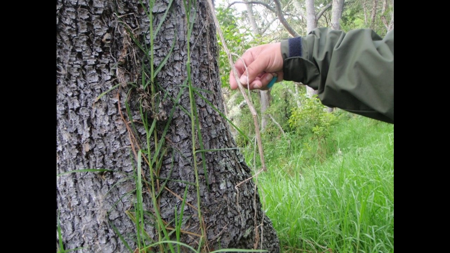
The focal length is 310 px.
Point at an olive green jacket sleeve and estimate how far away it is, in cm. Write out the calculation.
Pixel: (345, 69)
Edges: (281, 43), (393, 89)
Span in pixels = √((393 - 281)² + (89 - 43)²) = 121 px
Actual span ≈ 26.4 cm
Distance from the camera = focal length · actual span / span in pixels = 310 · 26.4 / 121 = 67.6 cm
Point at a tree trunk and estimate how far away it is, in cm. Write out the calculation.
Pixel: (264, 107)
Edges: (263, 129), (265, 90)
Span in pixels = √((265 - 263)² + (129 - 90)²) = 39 px
Actual span ≈ 58.8 cm
Distance from the camera = focal length · actual span / span in pixels = 310 · 58.8 / 39 = 467.4 cm
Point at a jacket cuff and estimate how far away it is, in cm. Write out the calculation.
Pixel: (298, 63)
Edges: (285, 39), (315, 89)
Span in pixels = √((315 - 285)² + (89 - 39)²) = 58 px
Actual span ≈ 13.8 cm
Distance from the camera = focal length · actual span / span in pixels = 310 · 13.8 / 58 = 73.8 cm
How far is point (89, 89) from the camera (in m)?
0.561
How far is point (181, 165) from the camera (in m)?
0.614
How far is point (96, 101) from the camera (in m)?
0.565
